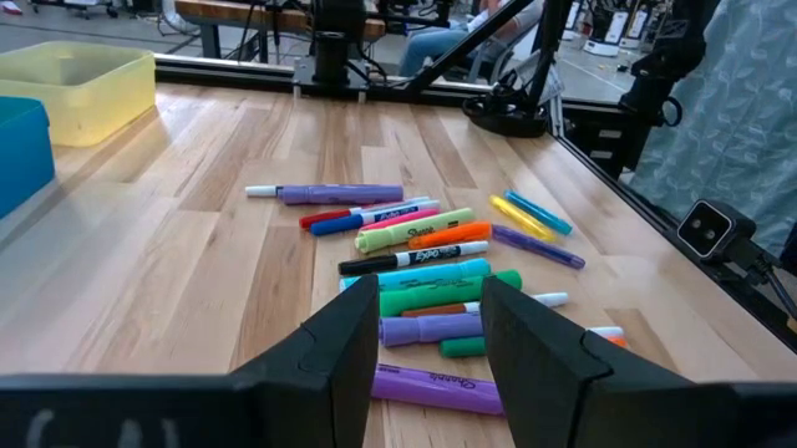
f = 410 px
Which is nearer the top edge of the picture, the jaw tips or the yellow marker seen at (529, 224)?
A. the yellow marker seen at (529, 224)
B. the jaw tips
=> A. the yellow marker seen at (529, 224)
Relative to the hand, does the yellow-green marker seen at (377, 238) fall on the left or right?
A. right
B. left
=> B. left
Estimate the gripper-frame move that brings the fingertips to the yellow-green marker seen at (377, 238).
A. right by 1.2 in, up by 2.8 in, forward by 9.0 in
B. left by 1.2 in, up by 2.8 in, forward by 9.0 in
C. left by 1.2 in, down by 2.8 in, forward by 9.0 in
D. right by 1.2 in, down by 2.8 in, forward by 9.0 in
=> C. left by 1.2 in, down by 2.8 in, forward by 9.0 in
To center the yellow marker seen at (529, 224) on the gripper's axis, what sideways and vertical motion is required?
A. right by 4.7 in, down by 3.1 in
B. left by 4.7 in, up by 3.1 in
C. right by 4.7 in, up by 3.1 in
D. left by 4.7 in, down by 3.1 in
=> A. right by 4.7 in, down by 3.1 in
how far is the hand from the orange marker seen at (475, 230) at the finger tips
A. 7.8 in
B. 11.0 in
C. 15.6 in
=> B. 11.0 in
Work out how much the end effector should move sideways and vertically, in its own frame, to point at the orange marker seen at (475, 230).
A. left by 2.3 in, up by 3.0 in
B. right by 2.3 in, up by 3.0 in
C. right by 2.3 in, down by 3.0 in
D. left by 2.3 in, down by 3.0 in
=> C. right by 2.3 in, down by 3.0 in
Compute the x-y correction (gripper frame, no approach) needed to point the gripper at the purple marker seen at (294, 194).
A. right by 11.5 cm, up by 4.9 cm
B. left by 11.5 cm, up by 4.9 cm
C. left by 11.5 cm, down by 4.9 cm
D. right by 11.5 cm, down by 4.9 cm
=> C. left by 11.5 cm, down by 4.9 cm
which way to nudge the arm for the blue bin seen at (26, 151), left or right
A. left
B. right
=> A. left
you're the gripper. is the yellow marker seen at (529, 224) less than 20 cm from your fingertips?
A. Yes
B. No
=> B. No
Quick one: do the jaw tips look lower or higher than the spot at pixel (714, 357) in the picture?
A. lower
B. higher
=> B. higher
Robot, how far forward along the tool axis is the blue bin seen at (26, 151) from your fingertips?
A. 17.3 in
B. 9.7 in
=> B. 9.7 in
